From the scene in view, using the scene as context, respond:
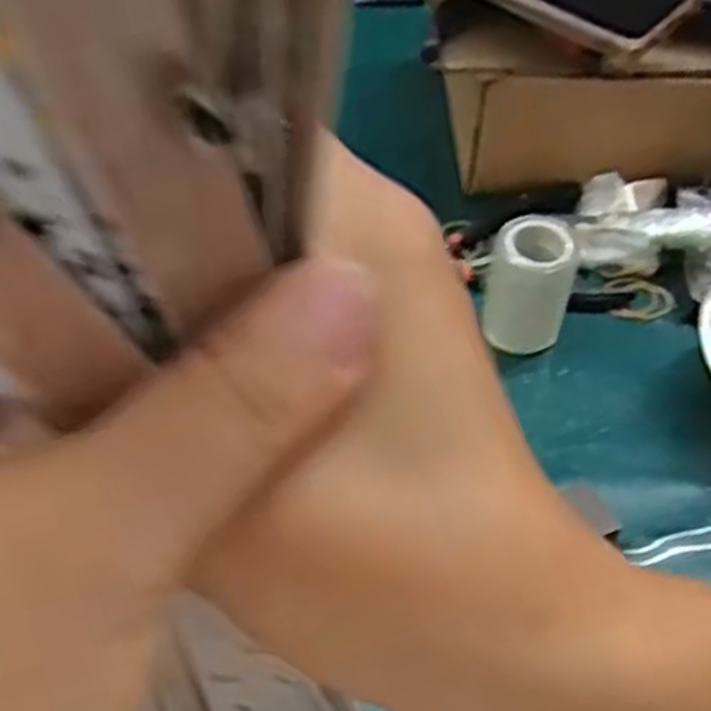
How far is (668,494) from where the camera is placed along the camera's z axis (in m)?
0.529

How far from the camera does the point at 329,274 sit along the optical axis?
6.02 inches

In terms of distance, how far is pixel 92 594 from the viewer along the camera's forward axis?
0.127 metres

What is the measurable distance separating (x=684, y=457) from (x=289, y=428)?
1.474 ft

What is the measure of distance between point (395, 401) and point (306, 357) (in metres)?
0.019

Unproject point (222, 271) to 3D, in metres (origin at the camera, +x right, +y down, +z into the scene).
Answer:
(-0.019, -0.011, 0.146)

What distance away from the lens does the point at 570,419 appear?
0.559 m

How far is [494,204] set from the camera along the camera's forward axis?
69.2 cm

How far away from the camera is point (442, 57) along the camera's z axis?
2.112ft

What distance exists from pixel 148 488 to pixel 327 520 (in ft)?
0.094

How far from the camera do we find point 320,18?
135 mm

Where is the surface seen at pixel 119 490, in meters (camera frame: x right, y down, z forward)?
(-0.031, 0.018, 0.131)

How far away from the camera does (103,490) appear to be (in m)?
0.131

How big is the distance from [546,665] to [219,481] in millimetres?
60

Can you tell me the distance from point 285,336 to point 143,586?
1.60 inches

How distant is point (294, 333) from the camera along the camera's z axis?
14.6cm

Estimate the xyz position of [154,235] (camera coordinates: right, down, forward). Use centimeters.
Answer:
(-2.6, -1.4, 13.3)

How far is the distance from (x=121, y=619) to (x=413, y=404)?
0.057m
